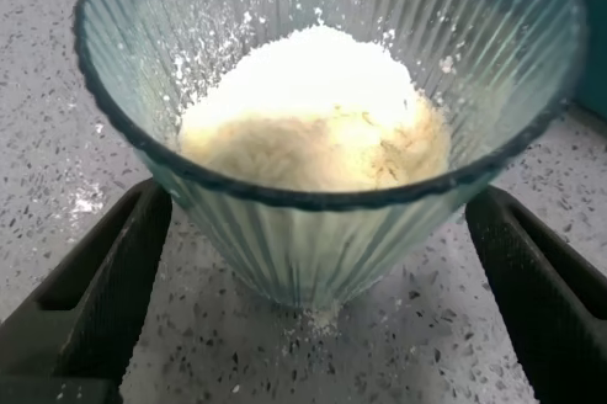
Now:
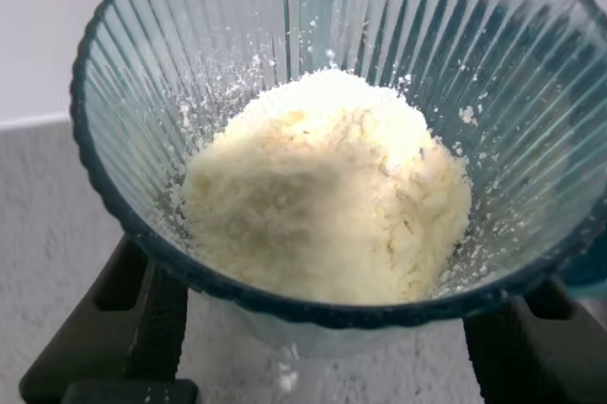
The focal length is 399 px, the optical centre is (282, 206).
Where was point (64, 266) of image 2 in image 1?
out of view
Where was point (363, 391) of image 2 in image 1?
[469, 337]
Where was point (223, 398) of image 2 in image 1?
[201, 337]
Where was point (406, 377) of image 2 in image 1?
hidden
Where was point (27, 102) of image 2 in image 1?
out of view
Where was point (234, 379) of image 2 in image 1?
[224, 305]
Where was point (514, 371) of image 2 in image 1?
on the gripper
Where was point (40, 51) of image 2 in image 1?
out of view
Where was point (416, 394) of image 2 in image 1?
hidden
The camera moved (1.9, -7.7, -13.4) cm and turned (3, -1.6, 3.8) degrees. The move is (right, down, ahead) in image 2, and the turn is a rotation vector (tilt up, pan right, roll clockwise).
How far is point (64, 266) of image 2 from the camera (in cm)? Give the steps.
Same point in image 1: out of view, so can't triangulate
Depth by eye ≈ 33.5 cm
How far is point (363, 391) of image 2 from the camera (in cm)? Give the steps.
Same point in image 1: (469, 337)
Lens distortion: small
Corrected for the turn = (469, 337) rotated by (-3, 1.6, -3.8) degrees = (496, 349)
Shift in x = 496 - 363 = 133 px
Pixels from centre = 496 - 282 = 214 px
Depth = (focal length * move right - pixels from centre * move ahead) / shift = (399 * 1.9 - 214 * (-13.4)) / 133 = (758.1 - (-2867.6)) / 133 = 3625.7 / 133 = 27.3 cm
